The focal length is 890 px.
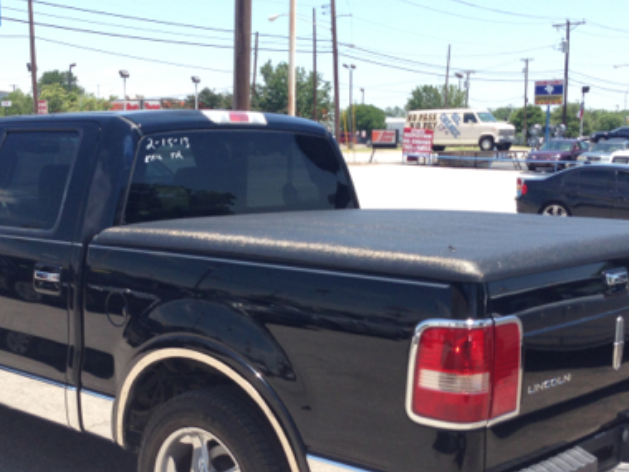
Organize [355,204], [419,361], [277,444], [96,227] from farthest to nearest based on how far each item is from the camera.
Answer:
[355,204], [96,227], [277,444], [419,361]

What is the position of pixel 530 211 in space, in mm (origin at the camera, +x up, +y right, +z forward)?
(486, 4347, 18533)

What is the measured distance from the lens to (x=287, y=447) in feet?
10.1

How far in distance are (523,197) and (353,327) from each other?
16.3 meters

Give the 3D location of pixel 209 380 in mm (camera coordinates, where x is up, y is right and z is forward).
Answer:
(-576, -419, 3527)

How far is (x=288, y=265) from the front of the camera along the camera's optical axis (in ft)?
10.1

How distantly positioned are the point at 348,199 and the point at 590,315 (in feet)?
7.34

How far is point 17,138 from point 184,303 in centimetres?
160

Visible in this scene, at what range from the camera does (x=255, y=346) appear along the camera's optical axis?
312 centimetres

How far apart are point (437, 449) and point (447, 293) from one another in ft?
1.57

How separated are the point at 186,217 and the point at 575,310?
1.87m

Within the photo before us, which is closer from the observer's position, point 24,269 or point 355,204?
point 24,269

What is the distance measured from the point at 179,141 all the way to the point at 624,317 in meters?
2.07

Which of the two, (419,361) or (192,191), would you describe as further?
(192,191)

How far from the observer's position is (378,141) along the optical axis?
264 feet

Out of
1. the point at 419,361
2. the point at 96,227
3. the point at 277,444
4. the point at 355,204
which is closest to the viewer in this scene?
the point at 419,361

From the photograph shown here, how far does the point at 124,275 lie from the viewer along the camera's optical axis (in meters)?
3.59

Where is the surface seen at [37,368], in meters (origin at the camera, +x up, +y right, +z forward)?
(-0.61, -1.28, 4.02)

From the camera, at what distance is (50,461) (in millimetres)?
4875

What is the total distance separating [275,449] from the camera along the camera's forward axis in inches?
125

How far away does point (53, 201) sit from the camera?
160 inches

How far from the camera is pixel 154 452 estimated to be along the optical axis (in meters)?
3.49

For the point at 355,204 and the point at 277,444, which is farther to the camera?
the point at 355,204
